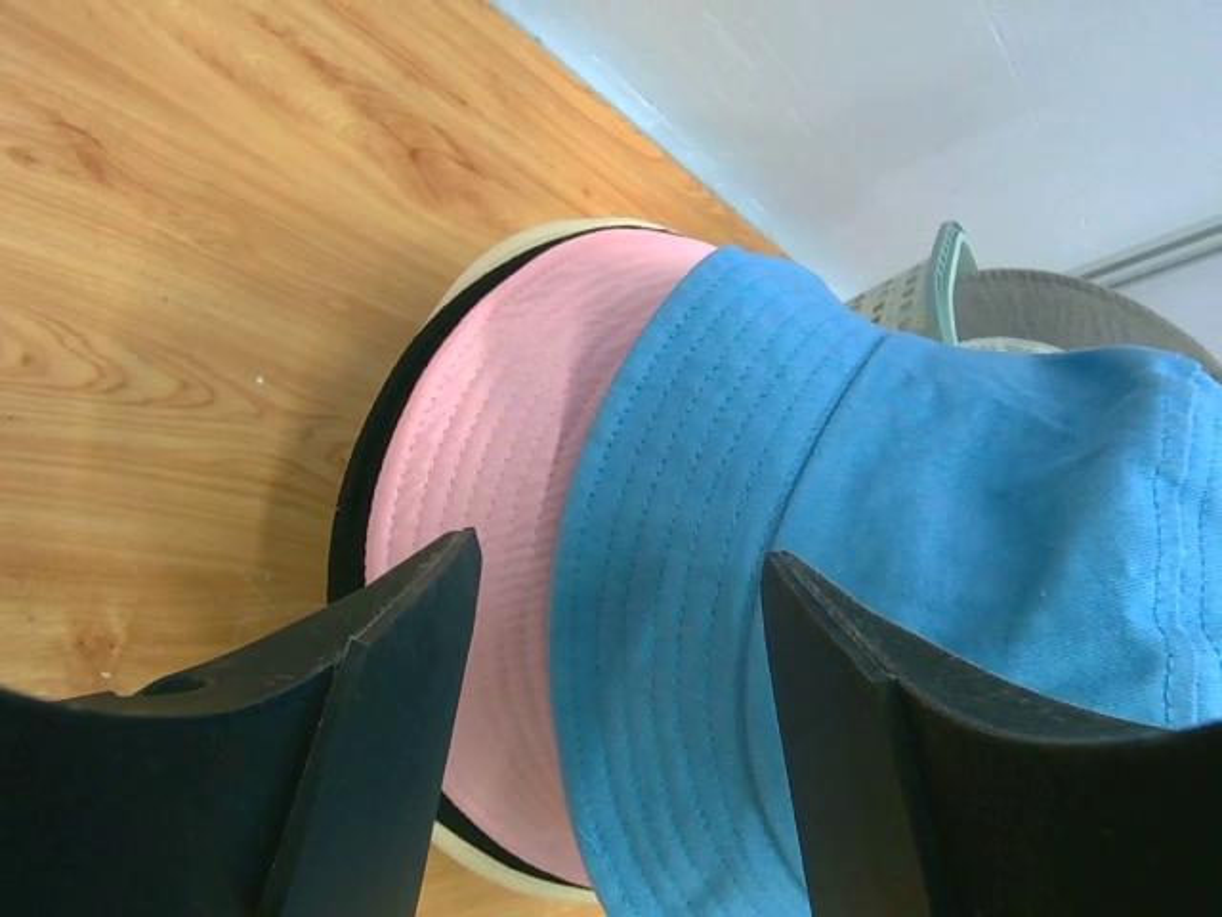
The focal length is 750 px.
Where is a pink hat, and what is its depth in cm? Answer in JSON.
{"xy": [493, 425], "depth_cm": 20.0}
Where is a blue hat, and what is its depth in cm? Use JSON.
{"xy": [1016, 505], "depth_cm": 16.1}
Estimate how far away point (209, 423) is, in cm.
27.5
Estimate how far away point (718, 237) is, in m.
0.643
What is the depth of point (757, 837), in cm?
17.2
